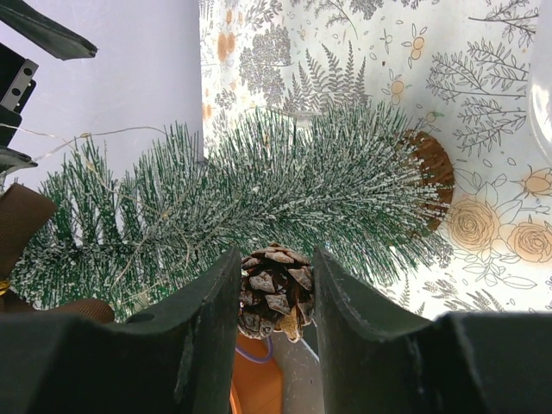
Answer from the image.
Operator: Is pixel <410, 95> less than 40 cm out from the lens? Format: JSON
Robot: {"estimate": true}
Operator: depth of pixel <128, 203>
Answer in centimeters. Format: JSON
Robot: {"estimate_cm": 19}
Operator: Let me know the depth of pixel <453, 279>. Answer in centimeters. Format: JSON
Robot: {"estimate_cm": 27}
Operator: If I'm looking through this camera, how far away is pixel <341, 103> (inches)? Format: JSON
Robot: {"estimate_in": 14}
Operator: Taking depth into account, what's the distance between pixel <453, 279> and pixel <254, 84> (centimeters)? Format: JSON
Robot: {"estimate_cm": 38}
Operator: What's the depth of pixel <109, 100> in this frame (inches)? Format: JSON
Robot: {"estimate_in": 28}
